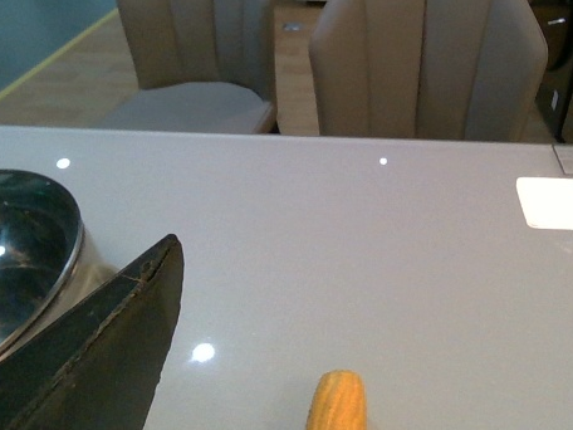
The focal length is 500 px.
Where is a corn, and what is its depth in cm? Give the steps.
Pixel: (336, 406)
Edges: (311, 404), (366, 404)
Apparent span = 366 - 311 = 55 px
Real span ≈ 4.2 cm
Depth = focal length * real span / apparent span = 500 * 4.2 / 55 = 38.2 cm
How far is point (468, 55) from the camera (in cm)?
108.5
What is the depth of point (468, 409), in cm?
42.6
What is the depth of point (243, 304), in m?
0.525
